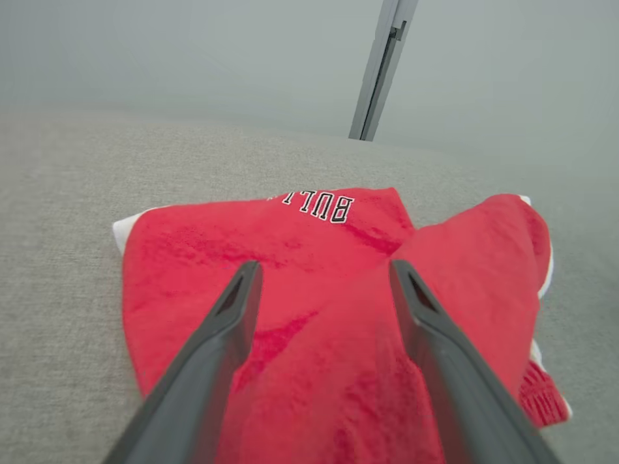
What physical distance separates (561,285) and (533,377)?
0.465ft

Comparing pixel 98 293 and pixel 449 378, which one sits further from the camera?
pixel 98 293

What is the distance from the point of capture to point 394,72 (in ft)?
2.237

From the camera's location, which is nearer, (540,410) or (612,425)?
(540,410)

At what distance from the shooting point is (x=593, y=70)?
709 mm

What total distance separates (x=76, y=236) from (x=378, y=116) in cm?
67.2

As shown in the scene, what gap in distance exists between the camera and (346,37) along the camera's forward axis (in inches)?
24.40

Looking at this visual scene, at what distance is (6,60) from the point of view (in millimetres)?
556

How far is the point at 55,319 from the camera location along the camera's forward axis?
0.157 meters

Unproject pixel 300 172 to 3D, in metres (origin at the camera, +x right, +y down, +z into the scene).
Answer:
(-0.008, -0.057, 0.310)

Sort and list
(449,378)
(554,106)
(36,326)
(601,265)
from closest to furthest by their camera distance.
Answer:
(449,378), (36,326), (601,265), (554,106)

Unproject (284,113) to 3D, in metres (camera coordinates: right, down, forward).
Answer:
(-0.053, -0.249, 0.687)

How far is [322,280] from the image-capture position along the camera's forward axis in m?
0.189

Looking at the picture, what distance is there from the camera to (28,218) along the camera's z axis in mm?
207

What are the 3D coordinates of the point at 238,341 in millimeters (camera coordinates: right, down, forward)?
(-18, 27, 79)

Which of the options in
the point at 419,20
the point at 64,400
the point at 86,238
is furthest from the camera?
the point at 419,20

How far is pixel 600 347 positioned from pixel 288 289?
219mm

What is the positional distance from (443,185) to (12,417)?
1.197 feet

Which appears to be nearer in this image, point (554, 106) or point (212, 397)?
point (212, 397)

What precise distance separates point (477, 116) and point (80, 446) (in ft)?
2.901

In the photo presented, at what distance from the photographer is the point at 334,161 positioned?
34.7cm

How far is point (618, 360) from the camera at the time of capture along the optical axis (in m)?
0.193

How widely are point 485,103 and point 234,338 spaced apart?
858 millimetres
